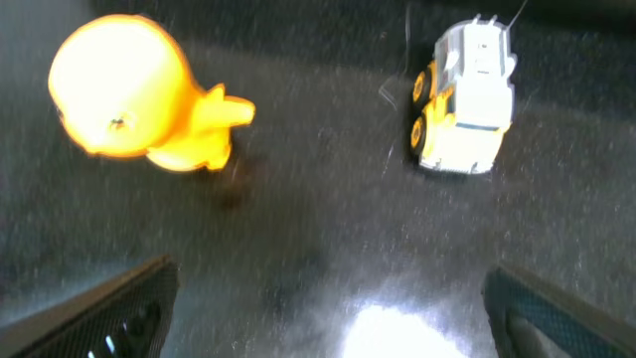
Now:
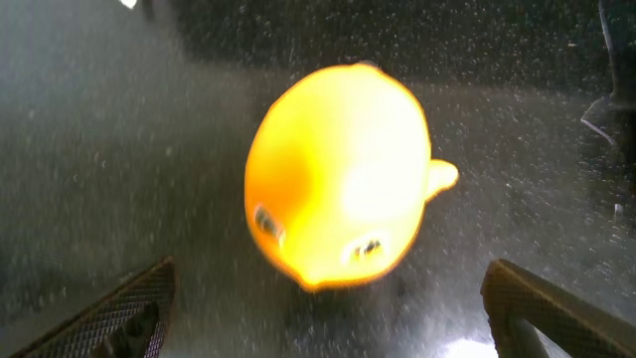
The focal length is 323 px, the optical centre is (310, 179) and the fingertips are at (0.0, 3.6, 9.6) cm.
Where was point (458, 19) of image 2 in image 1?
[305, 10]
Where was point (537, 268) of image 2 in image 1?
[329, 193]
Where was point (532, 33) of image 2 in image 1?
[357, 25]
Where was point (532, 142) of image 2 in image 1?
[341, 105]
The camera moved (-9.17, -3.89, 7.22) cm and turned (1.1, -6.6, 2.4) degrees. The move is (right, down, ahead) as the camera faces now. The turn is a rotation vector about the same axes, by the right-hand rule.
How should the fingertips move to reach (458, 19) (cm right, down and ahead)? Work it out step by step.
Match in image 1: (305, 10)
Lens distortion: small
With the camera's turn undone = (305, 10) rotated by (-1.1, 6.6, -2.4) degrees = (335, 17)
Parallax in x = 335 - 458 = -123 px
Pixels from centre = 335 - 310 = 25 px
Depth = (focal length * move right - pixels from centre * move ahead) / parallax = (323 * (-9.17) - 25 * 7.22) / (-123) = (-2961.91 - 180.5) / (-123) = -3142.41 / (-123) = 25.5 cm
Right of the camera: about 11.8 cm
Down from the camera: about -12.8 cm
Offset = (right, down, depth) - fingertips = (11.8, -12.8, 25.5) - (0.0, 3.6, 9.6) = (11.8, -16.4, 15.9) cm
Between the fingers? no
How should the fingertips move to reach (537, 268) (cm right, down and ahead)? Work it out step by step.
Match in image 1: (329, 193)
Lens distortion: small
With the camera's turn undone = (329, 193) rotated by (-1.1, 6.6, -2.4) degrees = (368, 198)
Parallax in x = 368 - 537 = -169 px
Pixels from centre = 368 - 310 = 58 px
Depth = (focal length * move right - pixels from centre * move ahead) / parallax = (323 * (-9.17) - 58 * 7.22) / (-169) = (-2961.91 - 418.76) / (-169) = -3380.67 / (-169) = 20.0 cm
Right of the camera = (x - centre x) * depth / focal length = (537 - 310) * 20.0 / 323 = 14.1 cm
Down from the camera = (y - centre y) * depth / focal length = (268 - 179) * 20.0 / 323 = 5.5 cm
Offset = (right, down, depth) - fingertips = (14.1, 5.5, 20.0) - (0.0, 3.6, 9.6) = (14.1, 1.9, 10.4) cm
Between the fingers? no
